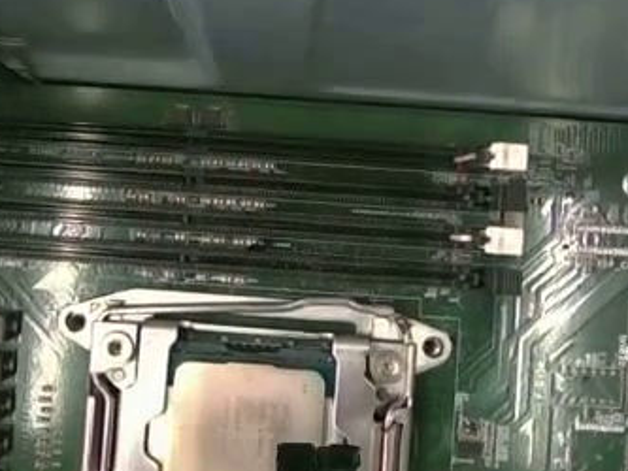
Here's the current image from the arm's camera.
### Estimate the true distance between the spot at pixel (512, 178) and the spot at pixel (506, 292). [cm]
approx. 2.9 centimeters

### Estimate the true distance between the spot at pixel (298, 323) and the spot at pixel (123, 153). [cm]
approx. 6.4 centimeters

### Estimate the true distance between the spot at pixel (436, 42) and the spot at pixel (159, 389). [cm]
approx. 10.8 centimeters

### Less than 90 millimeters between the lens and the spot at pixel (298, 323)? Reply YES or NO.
NO

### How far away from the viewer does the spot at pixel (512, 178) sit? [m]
approx. 0.186 meters

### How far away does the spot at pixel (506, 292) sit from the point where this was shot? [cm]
approx. 19.2 centimeters

